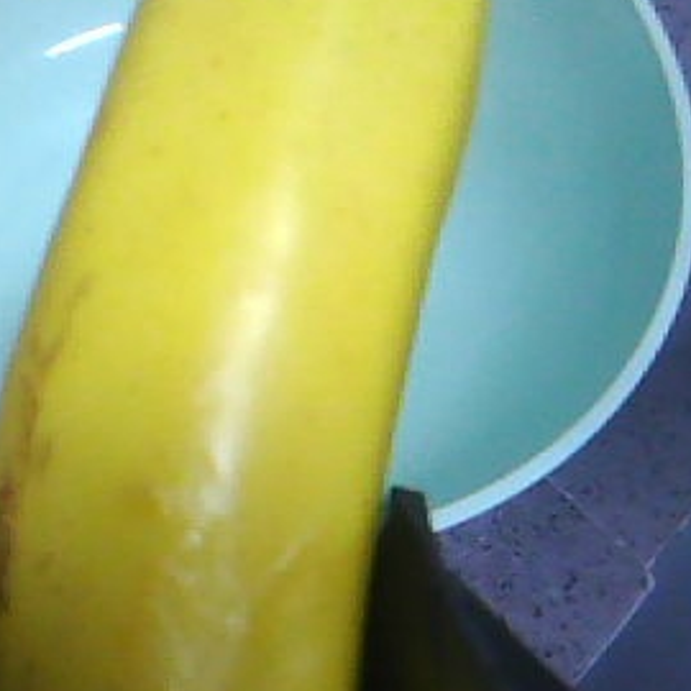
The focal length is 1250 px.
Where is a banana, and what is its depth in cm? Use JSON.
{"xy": [180, 502], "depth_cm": 10.5}
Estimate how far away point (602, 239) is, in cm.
25.7
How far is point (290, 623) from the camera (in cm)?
10.6
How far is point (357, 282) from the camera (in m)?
0.113
